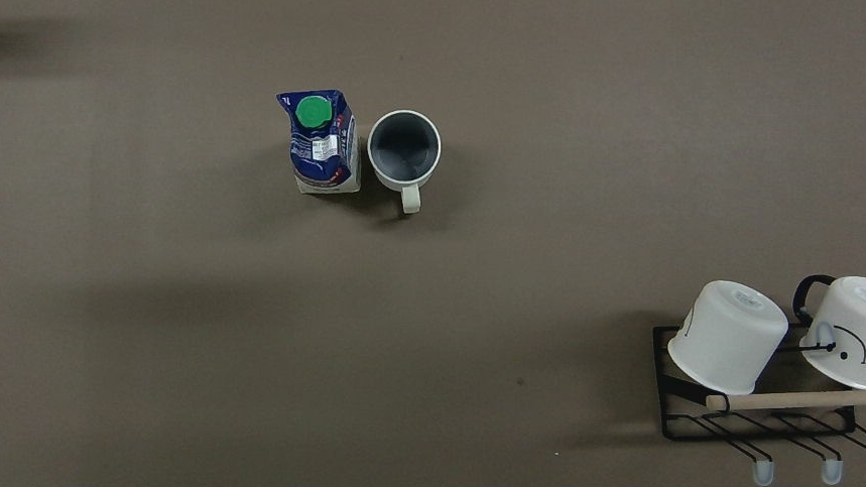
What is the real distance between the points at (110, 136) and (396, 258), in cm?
39.0
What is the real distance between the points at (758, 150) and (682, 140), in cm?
9.3
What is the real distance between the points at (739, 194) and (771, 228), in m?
0.057
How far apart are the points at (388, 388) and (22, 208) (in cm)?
50.1
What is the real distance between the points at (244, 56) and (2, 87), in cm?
30.9
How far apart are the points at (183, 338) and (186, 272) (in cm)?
8.0
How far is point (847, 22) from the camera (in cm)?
88.2
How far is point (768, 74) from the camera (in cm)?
87.8
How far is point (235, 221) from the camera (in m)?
0.854
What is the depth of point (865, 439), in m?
0.818
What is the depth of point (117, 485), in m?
0.816
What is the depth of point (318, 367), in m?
0.839
